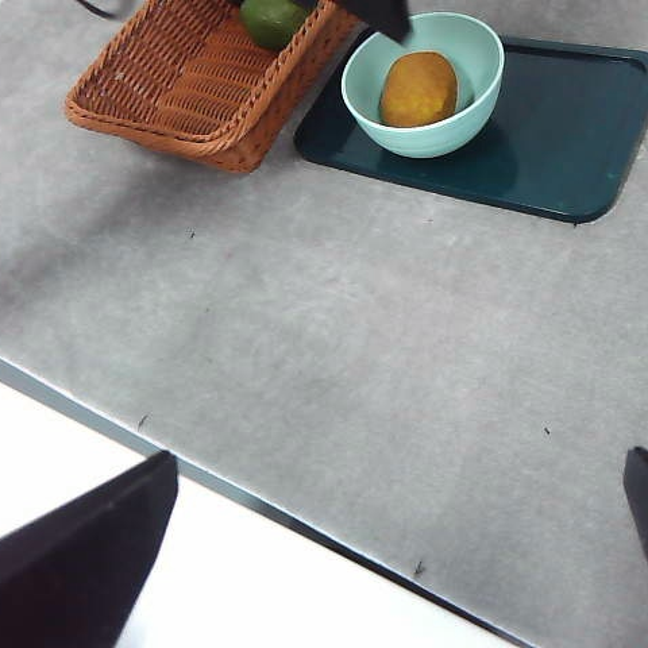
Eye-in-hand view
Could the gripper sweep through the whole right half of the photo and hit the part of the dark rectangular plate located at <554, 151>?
Yes
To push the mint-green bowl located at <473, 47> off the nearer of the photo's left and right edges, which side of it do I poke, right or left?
Left
